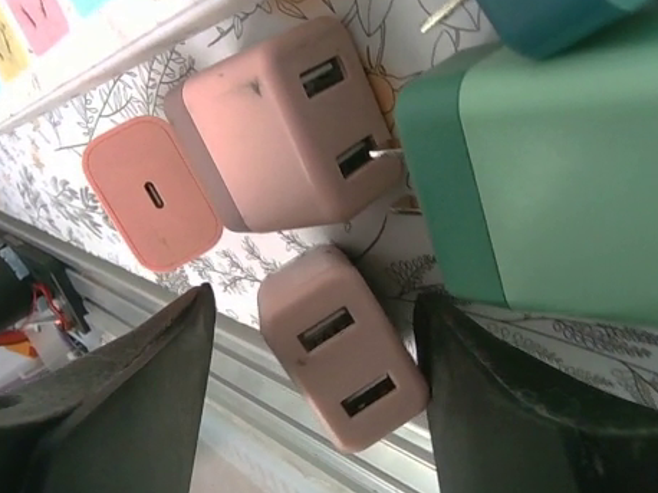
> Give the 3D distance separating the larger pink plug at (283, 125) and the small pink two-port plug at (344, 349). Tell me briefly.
About 0.053 m.
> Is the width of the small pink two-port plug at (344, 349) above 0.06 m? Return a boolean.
false
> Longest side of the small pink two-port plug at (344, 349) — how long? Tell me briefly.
Roughly 0.048 m.
